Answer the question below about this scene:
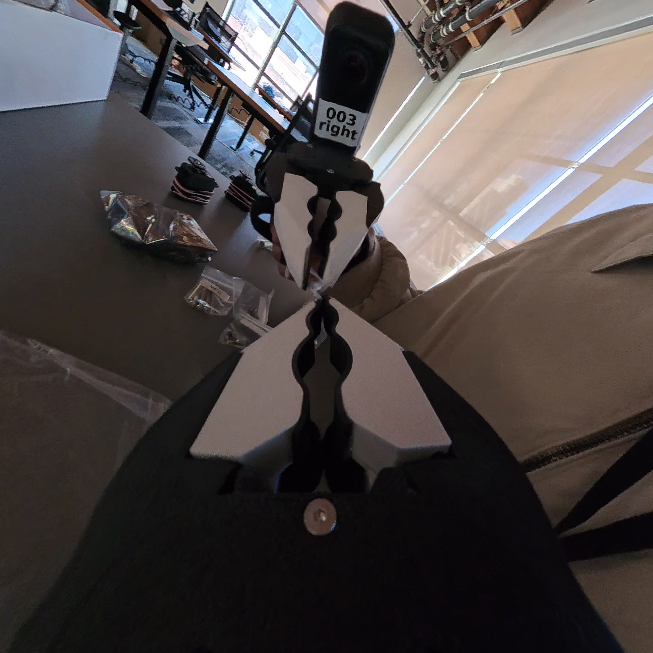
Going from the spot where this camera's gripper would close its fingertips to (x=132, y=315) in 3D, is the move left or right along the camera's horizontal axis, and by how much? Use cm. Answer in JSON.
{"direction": "left", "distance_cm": 13.9}

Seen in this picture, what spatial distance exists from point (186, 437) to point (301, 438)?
0.093 ft

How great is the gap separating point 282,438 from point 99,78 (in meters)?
0.529

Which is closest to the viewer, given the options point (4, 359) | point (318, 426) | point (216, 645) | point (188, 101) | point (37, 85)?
point (216, 645)

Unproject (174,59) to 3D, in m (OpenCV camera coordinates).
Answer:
(-2.112, -3.715, 3.810)

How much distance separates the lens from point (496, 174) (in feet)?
8.382

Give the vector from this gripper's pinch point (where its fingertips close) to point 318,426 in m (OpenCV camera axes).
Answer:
(-0.007, 0.104, 0.092)

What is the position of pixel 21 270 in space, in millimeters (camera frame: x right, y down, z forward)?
(-187, -34, 168)

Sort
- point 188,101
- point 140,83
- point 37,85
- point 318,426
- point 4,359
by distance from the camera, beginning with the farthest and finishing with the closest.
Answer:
point 188,101 → point 140,83 → point 37,85 → point 318,426 → point 4,359

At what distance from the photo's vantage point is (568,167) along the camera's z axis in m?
1.984

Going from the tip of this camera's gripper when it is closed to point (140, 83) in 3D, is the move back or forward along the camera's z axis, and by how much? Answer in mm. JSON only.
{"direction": "forward", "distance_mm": 2636}

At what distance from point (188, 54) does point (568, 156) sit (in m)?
3.771

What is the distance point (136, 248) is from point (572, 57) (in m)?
3.947

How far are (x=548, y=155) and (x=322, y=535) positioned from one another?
10.052 ft

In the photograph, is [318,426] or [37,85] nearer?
[318,426]

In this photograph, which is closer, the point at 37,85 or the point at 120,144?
the point at 37,85

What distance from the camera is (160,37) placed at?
158.72 inches

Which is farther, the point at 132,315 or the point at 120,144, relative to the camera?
the point at 120,144

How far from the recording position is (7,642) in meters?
0.090

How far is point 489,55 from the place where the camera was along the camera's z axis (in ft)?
12.177

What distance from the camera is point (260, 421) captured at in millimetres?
72

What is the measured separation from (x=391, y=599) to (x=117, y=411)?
168 mm

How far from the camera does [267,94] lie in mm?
3111

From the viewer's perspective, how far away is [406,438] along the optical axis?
67mm

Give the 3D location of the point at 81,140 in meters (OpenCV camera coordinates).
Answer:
(-0.261, -0.198, 0.292)

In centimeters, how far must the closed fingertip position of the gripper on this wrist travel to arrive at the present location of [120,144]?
38.1

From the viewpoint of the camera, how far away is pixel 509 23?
3378mm
